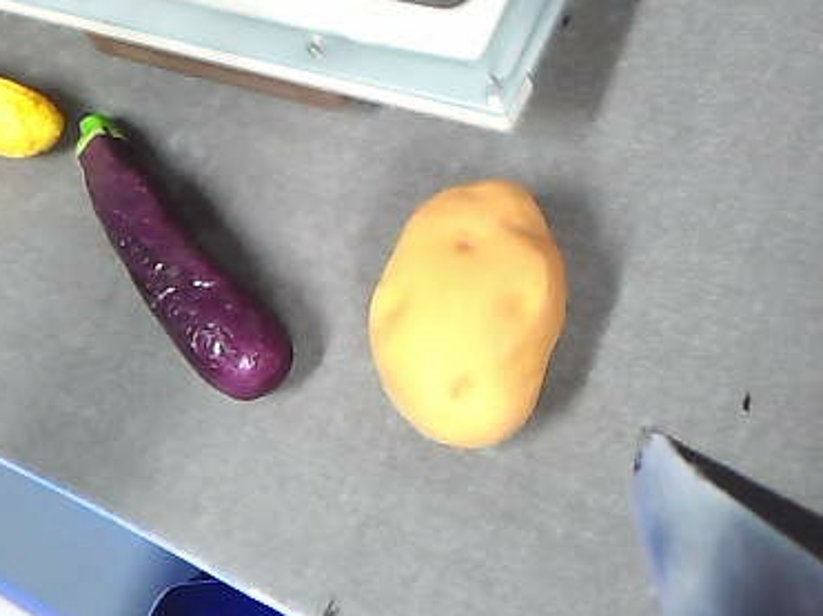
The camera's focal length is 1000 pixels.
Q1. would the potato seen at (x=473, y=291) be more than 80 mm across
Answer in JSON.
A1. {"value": false}

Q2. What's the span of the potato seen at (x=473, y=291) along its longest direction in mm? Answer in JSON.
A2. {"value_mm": 89}

